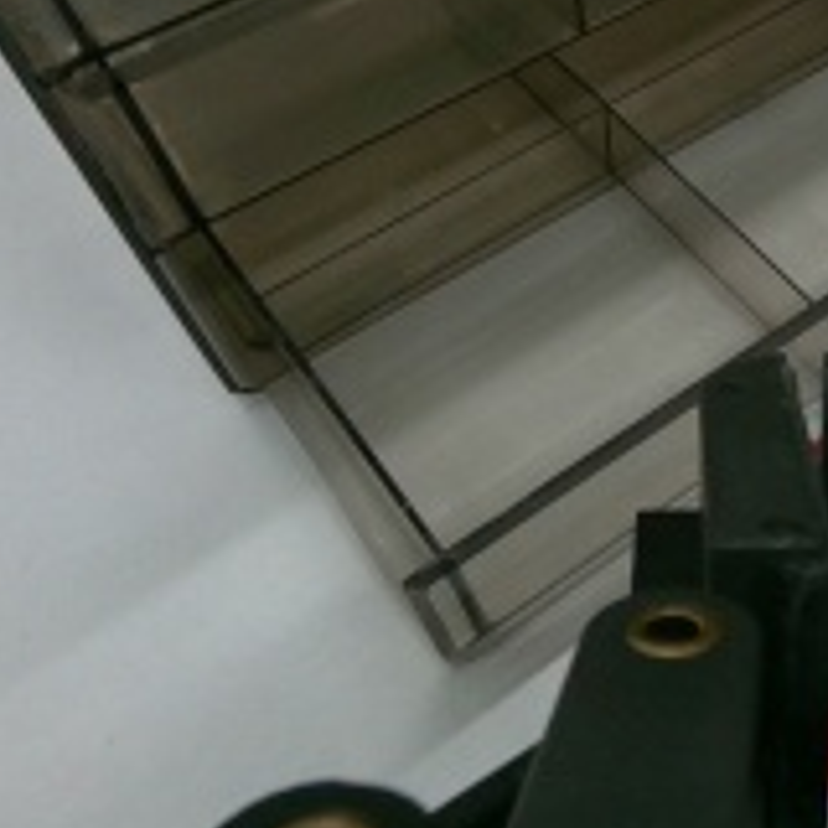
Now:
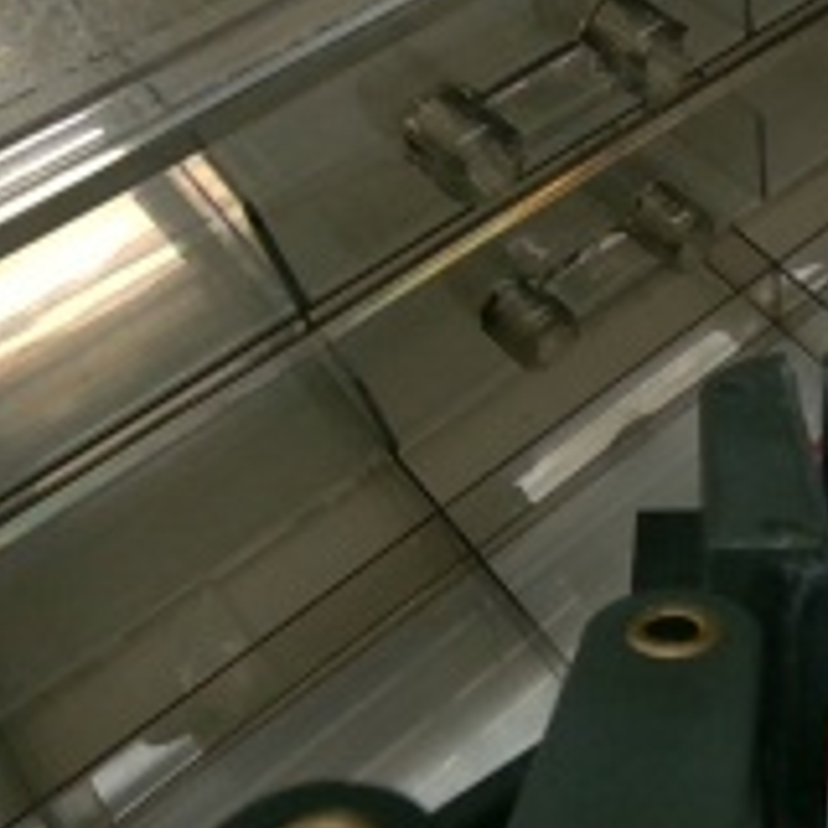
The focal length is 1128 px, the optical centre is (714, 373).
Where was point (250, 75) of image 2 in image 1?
out of view
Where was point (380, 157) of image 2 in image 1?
out of view
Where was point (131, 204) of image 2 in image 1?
out of view
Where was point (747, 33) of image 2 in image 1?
out of view
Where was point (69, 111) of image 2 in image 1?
out of view
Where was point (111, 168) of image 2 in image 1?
out of view
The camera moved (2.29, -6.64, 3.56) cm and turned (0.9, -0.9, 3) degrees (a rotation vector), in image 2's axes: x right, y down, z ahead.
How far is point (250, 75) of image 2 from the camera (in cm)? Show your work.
Match in image 1: out of view, so can't triangulate
Depth ≈ 11.1 cm
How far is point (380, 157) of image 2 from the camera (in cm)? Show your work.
Match in image 1: out of view, so can't triangulate
Depth ≈ 12.8 cm
